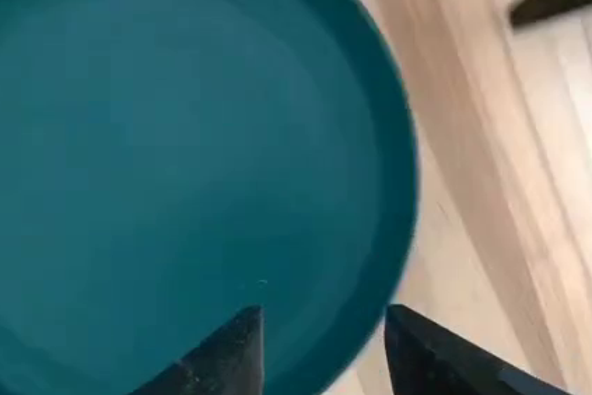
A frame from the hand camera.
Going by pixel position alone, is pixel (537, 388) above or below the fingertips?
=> below
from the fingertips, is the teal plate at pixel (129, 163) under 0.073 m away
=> no
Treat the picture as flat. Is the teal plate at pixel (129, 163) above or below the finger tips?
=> above
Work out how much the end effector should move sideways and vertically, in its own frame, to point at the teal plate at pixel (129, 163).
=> 0.073 m to the left, 0.022 m up
